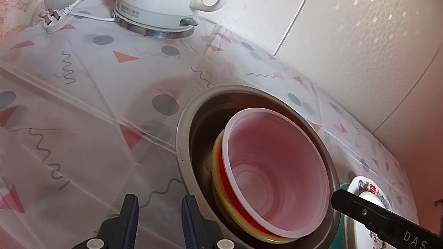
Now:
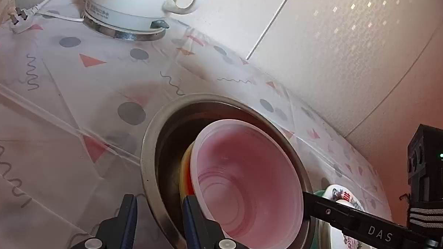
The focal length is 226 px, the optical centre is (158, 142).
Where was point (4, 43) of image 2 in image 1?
[38, 41]
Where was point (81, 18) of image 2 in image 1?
[112, 18]
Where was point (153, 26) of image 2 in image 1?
[182, 23]
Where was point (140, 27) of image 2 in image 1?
[170, 25]
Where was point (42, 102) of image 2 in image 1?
[79, 95]
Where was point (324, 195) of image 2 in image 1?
[350, 187]
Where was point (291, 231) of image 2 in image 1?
[316, 217]
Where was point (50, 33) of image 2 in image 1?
[82, 32]
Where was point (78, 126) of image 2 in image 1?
[114, 116]
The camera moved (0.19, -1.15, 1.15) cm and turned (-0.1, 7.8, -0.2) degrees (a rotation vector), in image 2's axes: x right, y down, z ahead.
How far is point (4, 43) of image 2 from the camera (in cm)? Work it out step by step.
Match in image 1: (38, 41)
Lens distortion: too large to triangulate
Estimated depth ≈ 23.2 cm
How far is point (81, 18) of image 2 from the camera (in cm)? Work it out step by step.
Match in image 1: (112, 18)
Lens distortion: too large to triangulate
Estimated depth ≈ 31.6 cm
